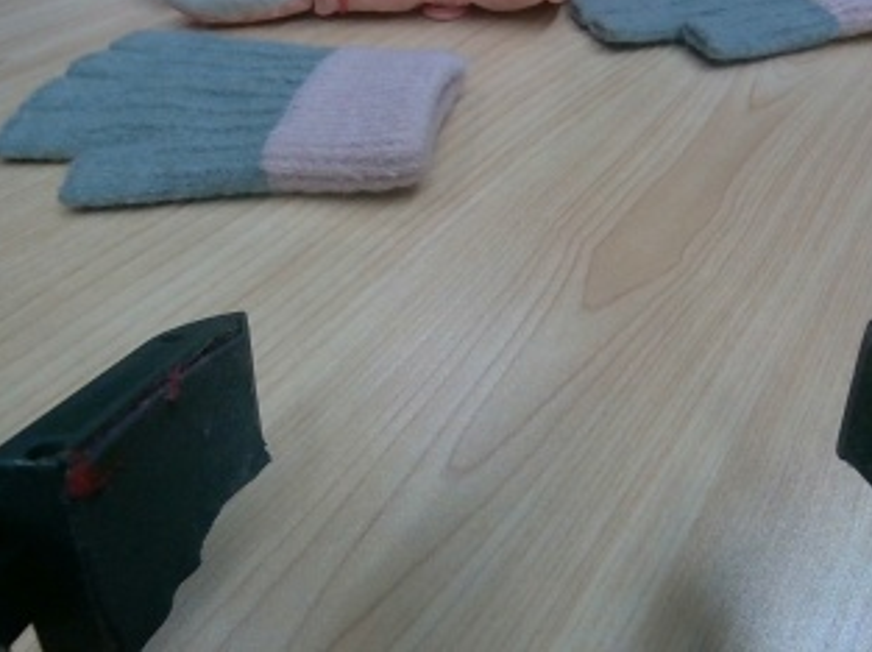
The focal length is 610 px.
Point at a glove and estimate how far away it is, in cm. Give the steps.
Position in the image: (188, 115)
Edges: (3, 126), (453, 100)
Apparent span = sqrt((453 - 3)**2 + (126 - 100)**2) = 451 px
Actual span ~ 16.0 cm
Distance from the camera = focal length * actual span / apparent span = 610 * 16.0 / 451 = 21.6 cm
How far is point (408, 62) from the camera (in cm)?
22.6
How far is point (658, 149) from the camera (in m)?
0.214
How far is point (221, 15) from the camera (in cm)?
27.4
